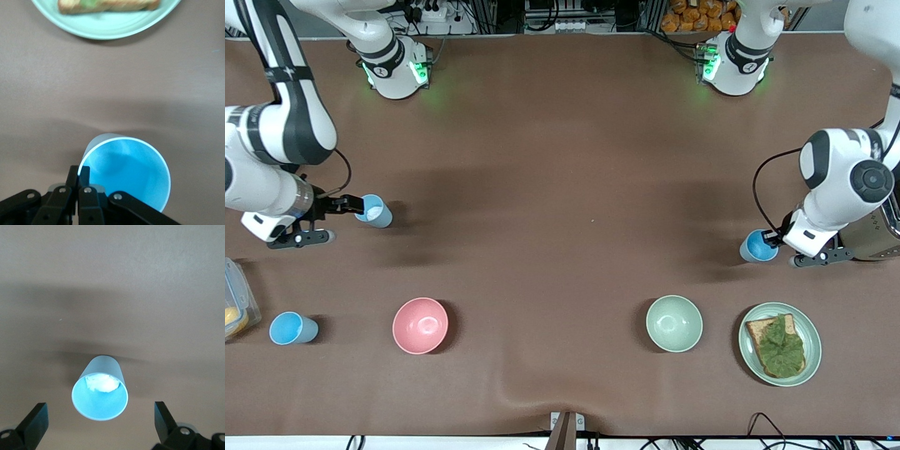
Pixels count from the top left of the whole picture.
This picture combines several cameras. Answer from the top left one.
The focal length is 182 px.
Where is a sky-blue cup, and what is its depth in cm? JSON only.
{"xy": [127, 176], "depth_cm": 20.5}
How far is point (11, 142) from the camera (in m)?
0.253
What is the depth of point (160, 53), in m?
0.229
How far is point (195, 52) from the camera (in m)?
0.228
